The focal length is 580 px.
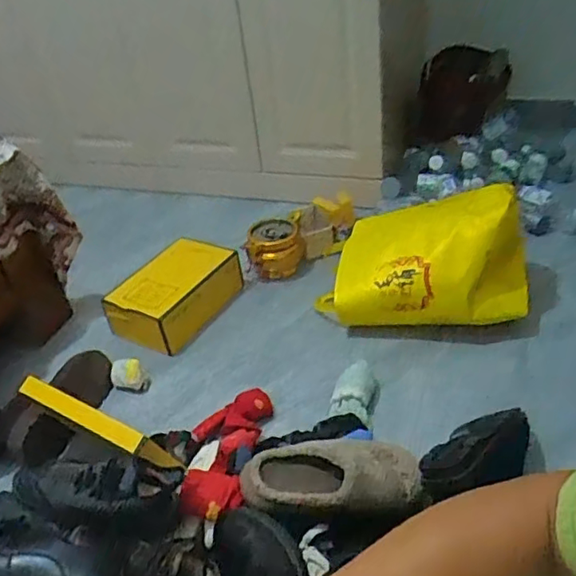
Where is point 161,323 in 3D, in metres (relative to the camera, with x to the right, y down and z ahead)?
(-0.269, 0.076, 1.236)

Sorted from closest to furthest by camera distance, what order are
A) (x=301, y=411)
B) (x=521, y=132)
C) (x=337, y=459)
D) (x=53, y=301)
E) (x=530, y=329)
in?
(x=337, y=459)
(x=301, y=411)
(x=530, y=329)
(x=53, y=301)
(x=521, y=132)

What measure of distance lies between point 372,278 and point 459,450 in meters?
0.419

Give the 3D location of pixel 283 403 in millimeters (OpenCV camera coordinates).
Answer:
(-8, 216, 1090)

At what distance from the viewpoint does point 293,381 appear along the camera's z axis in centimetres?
111.5

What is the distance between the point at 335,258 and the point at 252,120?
438 millimetres

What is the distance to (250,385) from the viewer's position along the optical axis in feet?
3.639

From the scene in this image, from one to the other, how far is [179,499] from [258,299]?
64.7 cm

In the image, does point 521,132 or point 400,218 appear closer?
point 400,218

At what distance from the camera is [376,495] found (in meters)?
0.804

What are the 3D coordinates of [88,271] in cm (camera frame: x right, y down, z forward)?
(-60.5, -5.0, 176.6)

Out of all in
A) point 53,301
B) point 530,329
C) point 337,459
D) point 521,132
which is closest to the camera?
point 337,459

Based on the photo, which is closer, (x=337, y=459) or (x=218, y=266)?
(x=337, y=459)

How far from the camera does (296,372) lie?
1125mm

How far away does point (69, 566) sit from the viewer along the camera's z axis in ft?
2.287

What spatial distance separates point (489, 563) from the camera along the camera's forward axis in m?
0.336

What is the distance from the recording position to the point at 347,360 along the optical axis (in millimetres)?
1133

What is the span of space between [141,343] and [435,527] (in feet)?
3.374

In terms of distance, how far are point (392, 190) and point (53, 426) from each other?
1.066 m

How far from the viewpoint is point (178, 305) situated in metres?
1.284

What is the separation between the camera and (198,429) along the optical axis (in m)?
1.031

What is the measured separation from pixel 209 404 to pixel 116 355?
33.9 centimetres

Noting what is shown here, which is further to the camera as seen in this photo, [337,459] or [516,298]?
[516,298]
